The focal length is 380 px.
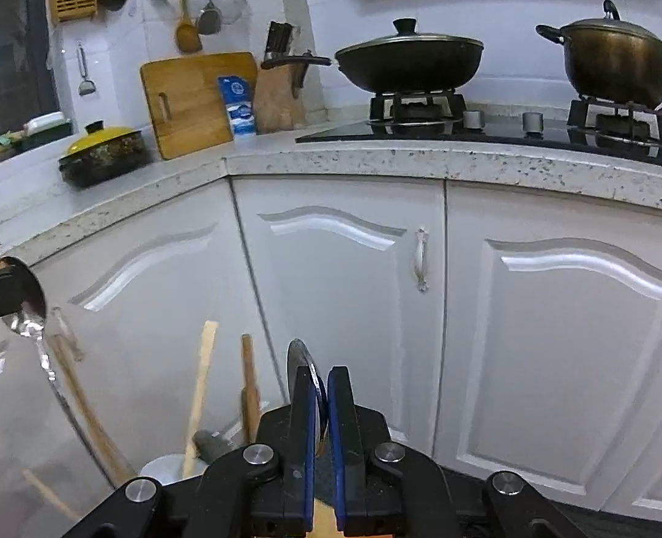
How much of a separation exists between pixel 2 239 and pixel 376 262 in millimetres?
671

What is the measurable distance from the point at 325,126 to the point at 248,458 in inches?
39.66

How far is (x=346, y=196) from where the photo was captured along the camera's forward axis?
60.9cm

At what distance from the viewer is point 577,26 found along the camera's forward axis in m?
0.46

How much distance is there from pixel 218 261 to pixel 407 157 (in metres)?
0.46

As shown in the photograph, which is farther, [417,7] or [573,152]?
[417,7]

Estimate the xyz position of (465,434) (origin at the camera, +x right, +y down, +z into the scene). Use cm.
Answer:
(28.1, 33.7, 69.1)

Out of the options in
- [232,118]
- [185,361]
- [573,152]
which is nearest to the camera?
[573,152]

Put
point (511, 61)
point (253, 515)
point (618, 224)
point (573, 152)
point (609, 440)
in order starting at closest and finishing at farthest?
1. point (253, 515)
2. point (618, 224)
3. point (573, 152)
4. point (609, 440)
5. point (511, 61)

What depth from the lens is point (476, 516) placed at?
6.3 centimetres

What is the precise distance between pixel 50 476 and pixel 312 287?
650 millimetres

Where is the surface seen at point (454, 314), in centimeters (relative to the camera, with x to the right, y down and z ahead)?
(20.1, 7.3, 59.0)

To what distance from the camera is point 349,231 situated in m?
0.64

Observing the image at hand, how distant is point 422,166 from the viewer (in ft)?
1.61

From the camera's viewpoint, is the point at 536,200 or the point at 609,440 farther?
the point at 609,440

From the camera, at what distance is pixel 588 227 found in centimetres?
40.4

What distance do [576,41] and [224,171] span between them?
722mm

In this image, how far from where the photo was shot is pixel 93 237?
525mm

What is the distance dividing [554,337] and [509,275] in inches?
4.88

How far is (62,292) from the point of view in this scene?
1.608 feet

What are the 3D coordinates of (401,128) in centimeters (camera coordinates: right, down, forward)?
(13.2, -26.1, 66.3)

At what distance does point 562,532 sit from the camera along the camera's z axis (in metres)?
0.05

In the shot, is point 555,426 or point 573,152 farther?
point 555,426
